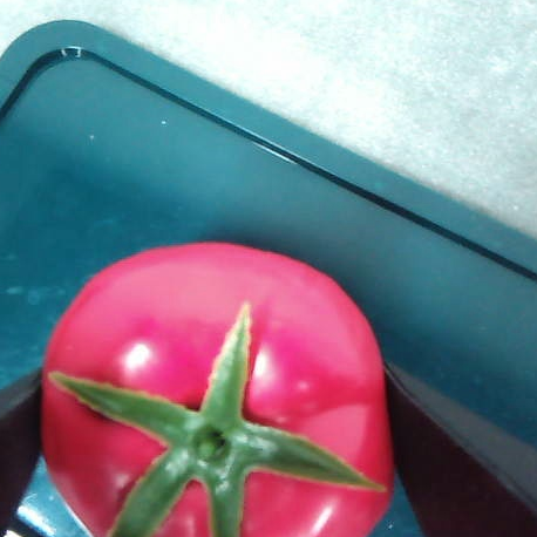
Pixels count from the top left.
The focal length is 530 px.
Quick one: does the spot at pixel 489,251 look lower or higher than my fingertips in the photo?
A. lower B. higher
B.
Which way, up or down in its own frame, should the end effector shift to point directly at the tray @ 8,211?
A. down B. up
B.
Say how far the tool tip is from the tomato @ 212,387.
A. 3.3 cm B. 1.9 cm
A.
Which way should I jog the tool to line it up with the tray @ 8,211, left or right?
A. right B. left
B.
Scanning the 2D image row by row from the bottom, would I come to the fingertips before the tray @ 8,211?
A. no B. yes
B.
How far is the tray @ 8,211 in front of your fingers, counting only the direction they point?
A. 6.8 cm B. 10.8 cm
A.
